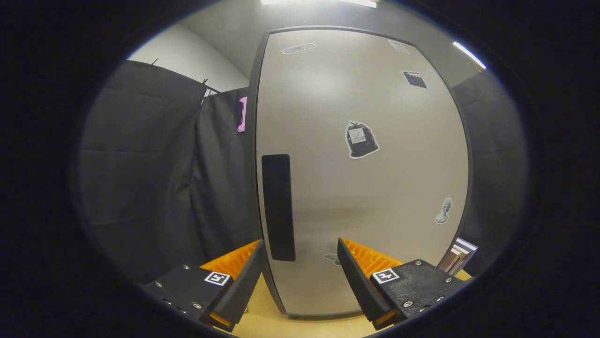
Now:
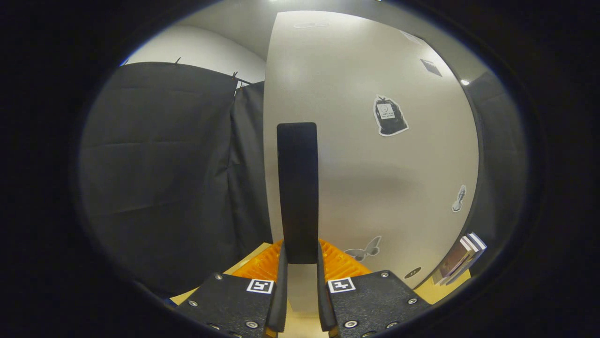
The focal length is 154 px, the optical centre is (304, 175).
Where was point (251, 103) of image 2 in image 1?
[218, 113]
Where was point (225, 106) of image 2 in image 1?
[191, 115]
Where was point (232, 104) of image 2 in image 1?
[197, 114]
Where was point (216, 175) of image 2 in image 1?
[178, 191]
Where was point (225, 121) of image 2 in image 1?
[189, 132]
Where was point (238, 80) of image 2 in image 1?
[207, 88]
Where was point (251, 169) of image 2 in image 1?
[215, 185]
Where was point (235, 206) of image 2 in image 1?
[200, 226]
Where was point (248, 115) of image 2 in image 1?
[213, 126]
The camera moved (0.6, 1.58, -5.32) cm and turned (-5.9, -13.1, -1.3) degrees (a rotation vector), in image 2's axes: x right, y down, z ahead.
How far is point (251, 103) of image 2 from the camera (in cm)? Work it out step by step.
Match in image 1: (218, 113)
Lens distortion: too large to triangulate
Estimated depth: about 97.8 cm
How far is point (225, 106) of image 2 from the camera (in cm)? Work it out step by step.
Match in image 1: (191, 115)
Lens distortion: too large to triangulate
Estimated depth: about 91.7 cm
